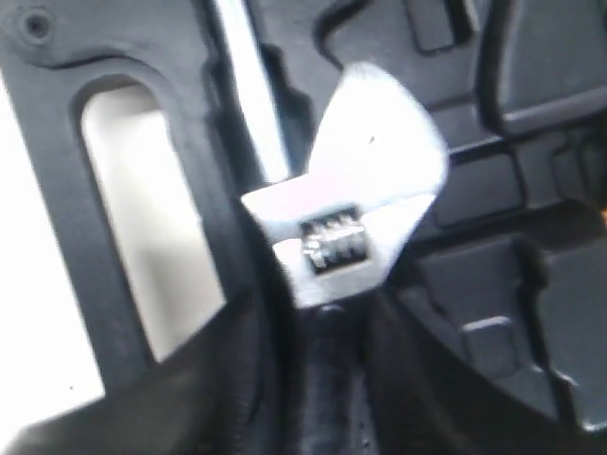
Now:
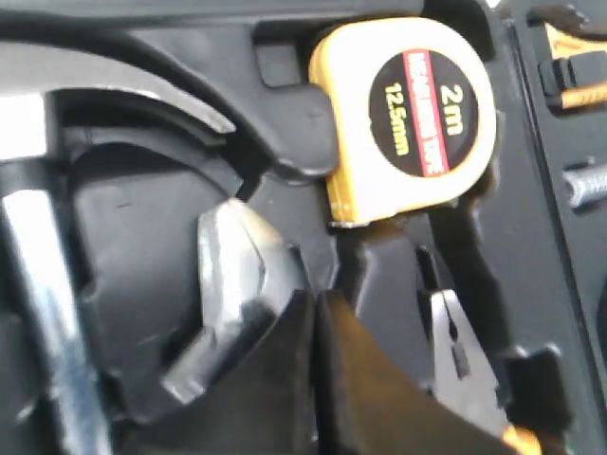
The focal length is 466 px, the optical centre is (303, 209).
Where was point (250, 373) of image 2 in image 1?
on the gripper
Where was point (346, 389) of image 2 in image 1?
on the gripper
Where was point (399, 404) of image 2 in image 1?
on the gripper
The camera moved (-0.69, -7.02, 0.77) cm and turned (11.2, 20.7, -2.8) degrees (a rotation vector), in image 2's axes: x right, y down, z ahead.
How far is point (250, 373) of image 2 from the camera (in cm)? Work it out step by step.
Same point in image 1: it moves with the camera, so can't triangulate
Depth ≈ 7.6 cm
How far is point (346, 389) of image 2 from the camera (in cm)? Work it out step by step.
Same point in image 1: it moves with the camera, so can't triangulate
Depth ≈ 7.2 cm
